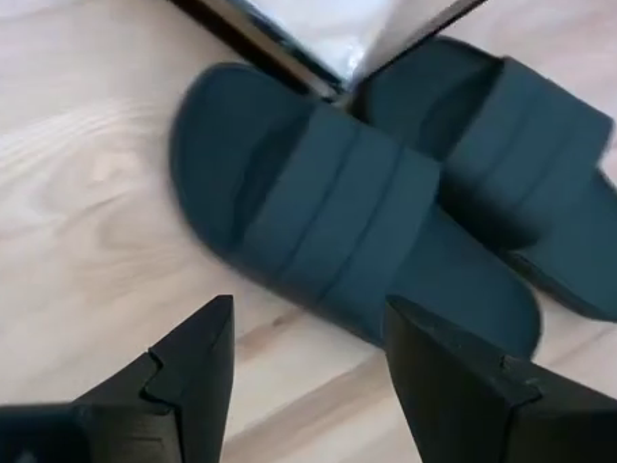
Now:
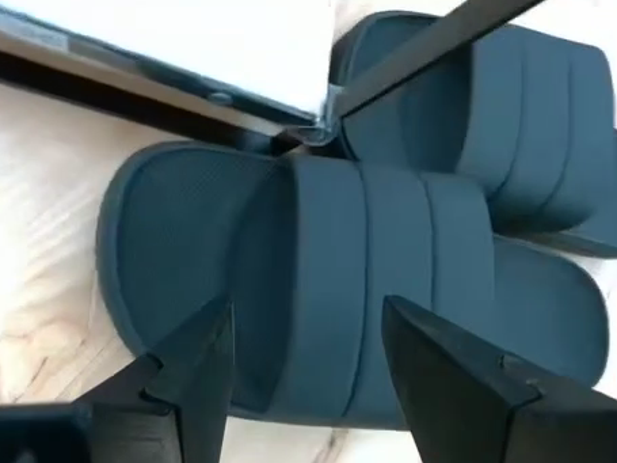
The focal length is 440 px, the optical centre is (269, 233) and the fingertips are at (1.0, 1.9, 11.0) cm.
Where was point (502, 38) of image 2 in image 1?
[525, 82]
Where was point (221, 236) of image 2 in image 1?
[252, 140]
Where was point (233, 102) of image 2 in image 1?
[293, 52]
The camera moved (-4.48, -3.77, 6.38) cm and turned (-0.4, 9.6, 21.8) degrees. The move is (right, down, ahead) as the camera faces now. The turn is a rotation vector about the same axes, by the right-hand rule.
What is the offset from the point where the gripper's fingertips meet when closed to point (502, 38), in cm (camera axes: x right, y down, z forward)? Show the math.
In image 1: (525, 82)
Lens distortion: small
With the camera's turn undone = (525, 82) rotated by (0.4, -9.6, -21.8) degrees = (369, 23)
Shift in x = 369 - 502 = -133 px
Pixels from centre = 369 - 269 = 100 px
Depth = (focal length × move right - pixels from centre × move ahead) / shift = (440 × (-4.48) - 100 × 6.38) / (-133) = (-1971.2 - 638) / (-133) = -2609.2 / (-133) = 19.6 cm
Right of the camera ≈ 10.5 cm
Down from the camera ≈ -8.8 cm
Offset = (right, down, depth) - fingertips = (10.5, -8.8, 19.6) - (1.0, 1.9, 11.0) = (9.5, -10.7, 8.6) cm
Between the fingers? no
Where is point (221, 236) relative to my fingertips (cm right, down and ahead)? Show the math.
In image 1: (252, 140)
Lens distortion: small
With the camera's turn undone = (252, 140) rotated by (0.4, -9.6, -21.8) degrees = (143, 162)
Shift in x = 143 - 221 = -78 px
Pixels from centre = 143 - 269 = -126 px
Depth = (focal length × move right - pixels from centre × move ahead) / shift = (440 × (-4.48) - (-126) × 6.38) / (-78) = (-1971.2 - (-803.88)) / (-78) = -1167.32 / (-78) = 15.0 cm
Right of the camera = (x - centre x) × depth / focal length = (221 - 269) × 15.0 / 440 = -1.6 cm
Down from the camera = (y - centre y) × depth / focal length = (236 - 233) × 15.0 / 440 = 0.1 cm
Offset = (right, down, depth) - fingertips = (-1.6, 0.1, 15.0) - (1.0, 1.9, 11.0) = (-2.6, -1.8, 4.0) cm
Between the fingers? no
